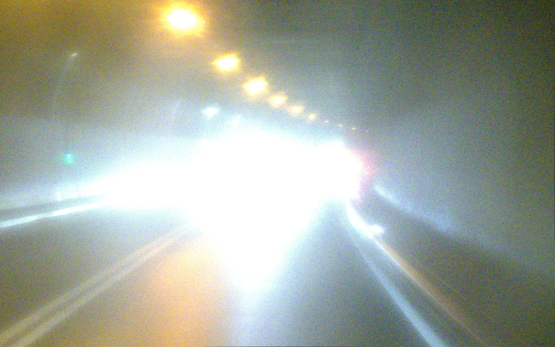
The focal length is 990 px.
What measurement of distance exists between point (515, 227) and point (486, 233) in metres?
1.29

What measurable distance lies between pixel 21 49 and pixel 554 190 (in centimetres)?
1731

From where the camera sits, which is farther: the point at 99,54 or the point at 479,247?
the point at 99,54

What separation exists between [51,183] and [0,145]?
13.9ft

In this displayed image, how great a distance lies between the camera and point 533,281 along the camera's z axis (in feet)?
36.4

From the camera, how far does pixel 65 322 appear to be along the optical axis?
9.10m

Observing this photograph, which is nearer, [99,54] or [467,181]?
[467,181]

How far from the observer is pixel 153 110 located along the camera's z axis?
4386cm

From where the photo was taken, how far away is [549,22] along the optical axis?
36.6ft

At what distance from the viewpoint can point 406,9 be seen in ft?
69.7

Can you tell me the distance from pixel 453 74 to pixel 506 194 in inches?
195

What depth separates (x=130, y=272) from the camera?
43.0 ft

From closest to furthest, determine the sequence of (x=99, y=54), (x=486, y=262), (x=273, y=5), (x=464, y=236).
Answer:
(x=486, y=262), (x=464, y=236), (x=273, y=5), (x=99, y=54)

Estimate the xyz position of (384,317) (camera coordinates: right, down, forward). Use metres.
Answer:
(1.06, 1.43, 9.68)

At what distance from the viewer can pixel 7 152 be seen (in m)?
25.2

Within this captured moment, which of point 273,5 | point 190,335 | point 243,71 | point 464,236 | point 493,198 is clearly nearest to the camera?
point 190,335

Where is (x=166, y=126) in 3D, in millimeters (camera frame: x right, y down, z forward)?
(-5187, -2053, 46998)

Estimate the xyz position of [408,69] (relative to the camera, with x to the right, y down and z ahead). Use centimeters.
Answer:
(348, -260, 2587)

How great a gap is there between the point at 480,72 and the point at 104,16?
11.8 meters

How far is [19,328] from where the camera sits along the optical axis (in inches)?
340

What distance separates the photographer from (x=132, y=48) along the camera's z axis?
103 ft

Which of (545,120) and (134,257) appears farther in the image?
(134,257)

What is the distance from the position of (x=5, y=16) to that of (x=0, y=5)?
1.15 m
